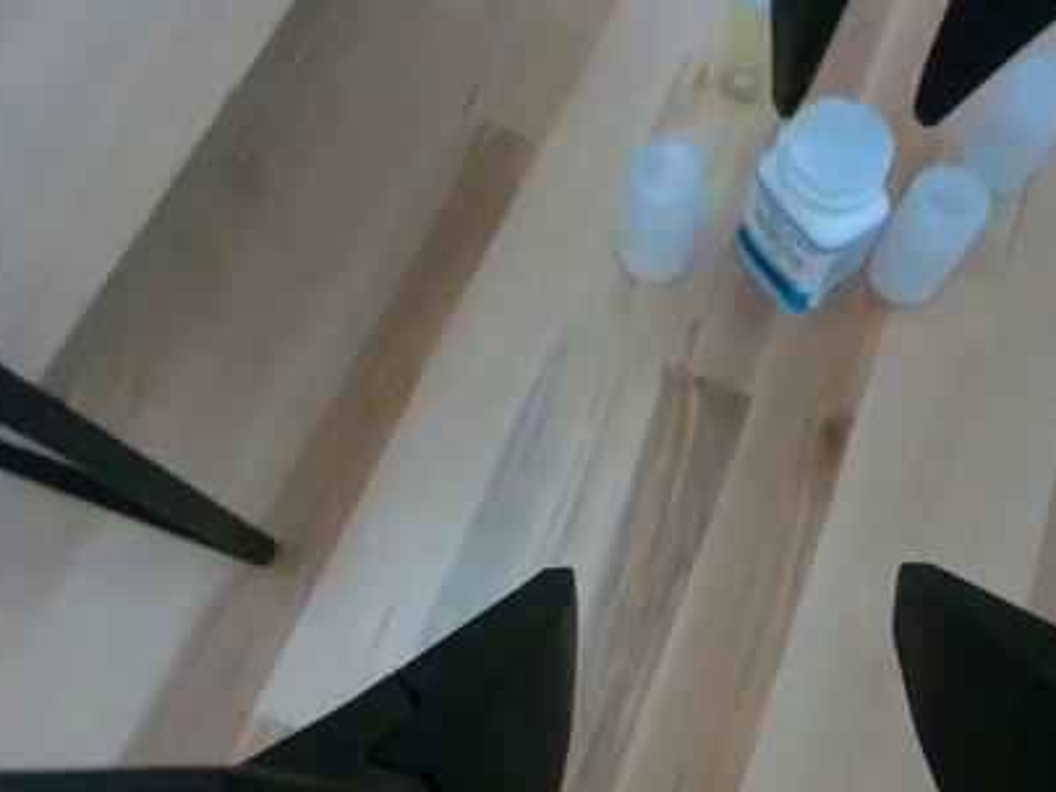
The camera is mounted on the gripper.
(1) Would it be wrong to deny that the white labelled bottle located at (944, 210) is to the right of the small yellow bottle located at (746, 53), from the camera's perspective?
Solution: Yes.
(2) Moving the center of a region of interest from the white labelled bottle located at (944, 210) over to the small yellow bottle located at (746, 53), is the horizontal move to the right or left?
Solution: Left.
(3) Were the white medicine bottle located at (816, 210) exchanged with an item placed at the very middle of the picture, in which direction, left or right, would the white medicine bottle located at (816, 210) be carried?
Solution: Left.
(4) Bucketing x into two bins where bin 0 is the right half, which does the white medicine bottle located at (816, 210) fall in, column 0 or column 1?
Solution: Column 0.
